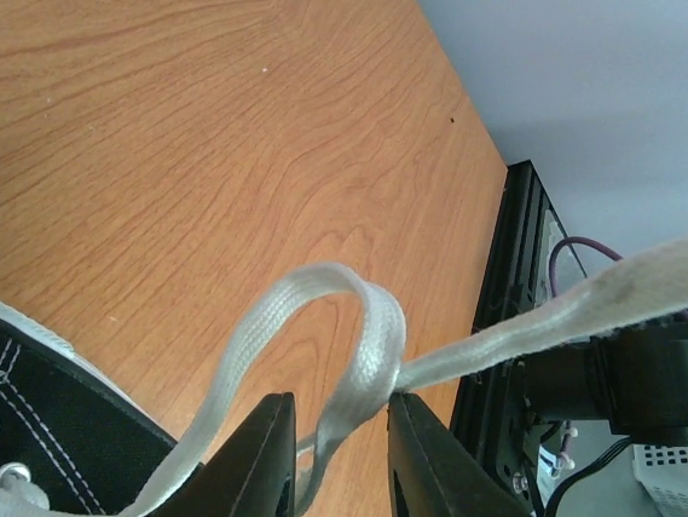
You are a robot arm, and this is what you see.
Can you see whether the point at <395, 343> or the point at <305, 373> is farther from the camera? The point at <305, 373>
Can you see whether the point at <11, 30> or the point at <550, 470> is farther from the camera? The point at <550, 470>
Can you see whether the point at <165, 167> or the point at <373, 15> is farther from the camera? The point at <373, 15>
How much distance separates the camera from the point at <242, 168> (m)? 0.239 metres
